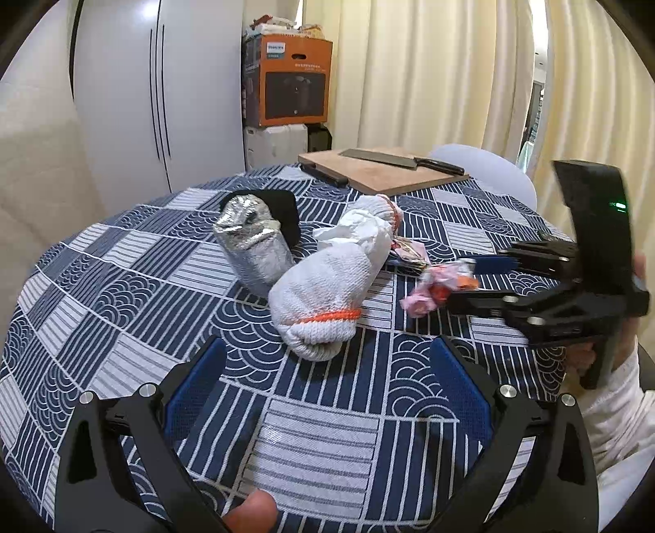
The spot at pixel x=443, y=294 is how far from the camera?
about 170 mm
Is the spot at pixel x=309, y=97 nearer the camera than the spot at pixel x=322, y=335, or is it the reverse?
the spot at pixel x=322, y=335
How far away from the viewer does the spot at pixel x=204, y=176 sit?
about 1313 mm
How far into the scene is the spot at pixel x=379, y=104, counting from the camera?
about 1019 mm
